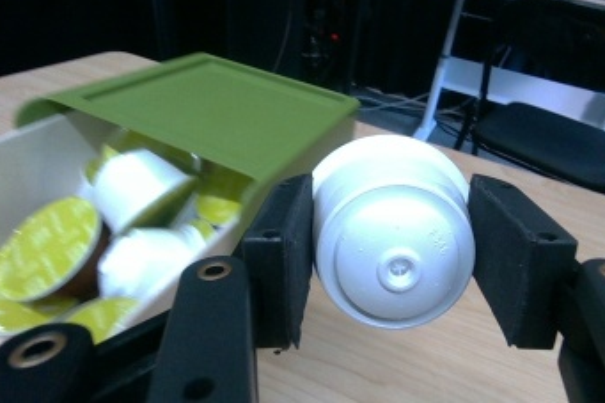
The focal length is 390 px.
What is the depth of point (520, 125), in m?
1.067
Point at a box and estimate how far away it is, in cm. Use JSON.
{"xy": [259, 123], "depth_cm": 22.2}
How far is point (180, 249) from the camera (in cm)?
18.5
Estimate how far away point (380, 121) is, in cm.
200.3
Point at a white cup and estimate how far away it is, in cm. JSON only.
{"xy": [392, 235], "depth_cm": 8.4}
